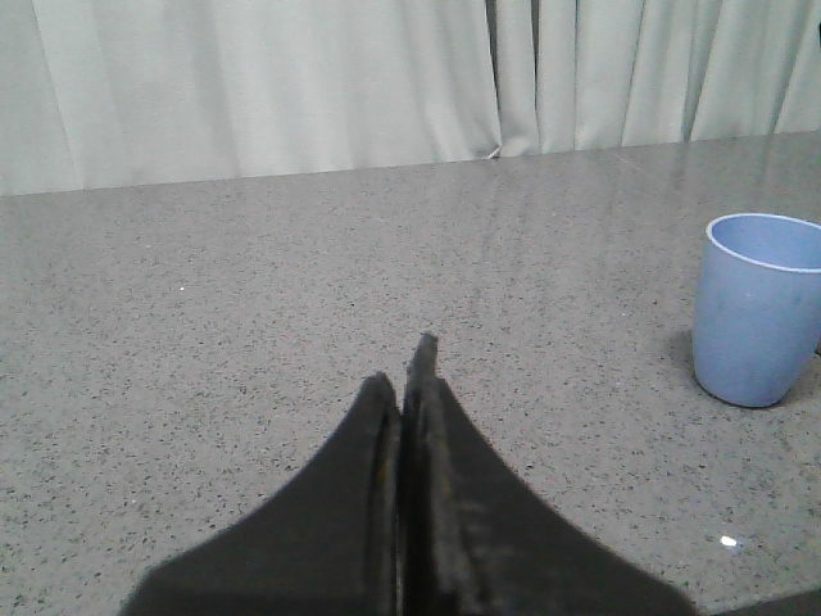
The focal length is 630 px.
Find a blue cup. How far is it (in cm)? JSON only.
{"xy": [757, 309], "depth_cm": 35.8}
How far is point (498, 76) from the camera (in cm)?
80.1
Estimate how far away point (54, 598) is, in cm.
29.2
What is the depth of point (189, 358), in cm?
45.6
